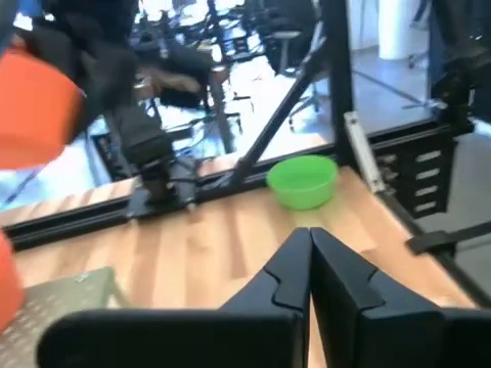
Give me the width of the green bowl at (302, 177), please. About 12.0 cm, judging by the image.
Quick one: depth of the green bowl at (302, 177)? 62.0 cm from the camera.
